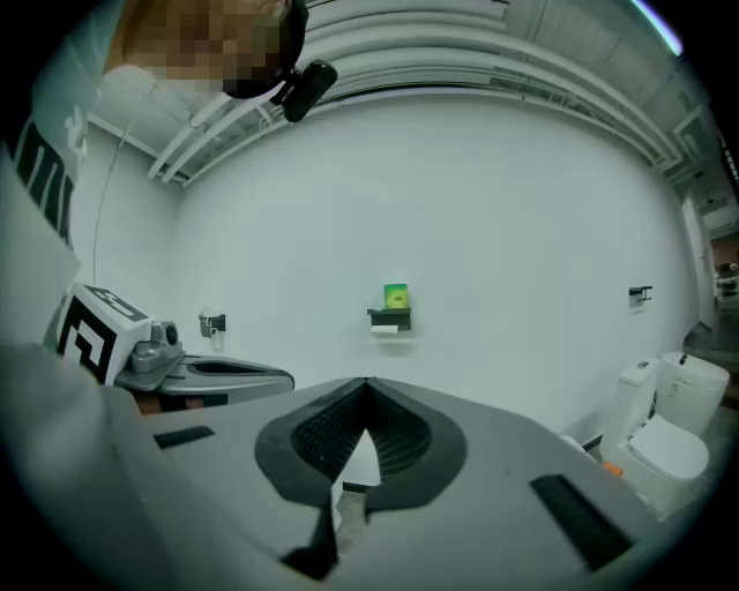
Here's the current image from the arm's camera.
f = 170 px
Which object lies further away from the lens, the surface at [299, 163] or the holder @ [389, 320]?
The surface at [299, 163].

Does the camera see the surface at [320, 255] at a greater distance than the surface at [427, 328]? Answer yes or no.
Yes.

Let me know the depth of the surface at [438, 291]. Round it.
Approximately 29 inches.

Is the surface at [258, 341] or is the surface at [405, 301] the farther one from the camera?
The surface at [258, 341].

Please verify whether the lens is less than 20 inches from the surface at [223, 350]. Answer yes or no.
No.

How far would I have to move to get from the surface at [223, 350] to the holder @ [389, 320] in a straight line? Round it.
Approximately 44 inches.

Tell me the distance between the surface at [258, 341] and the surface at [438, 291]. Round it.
Approximately 39 inches.

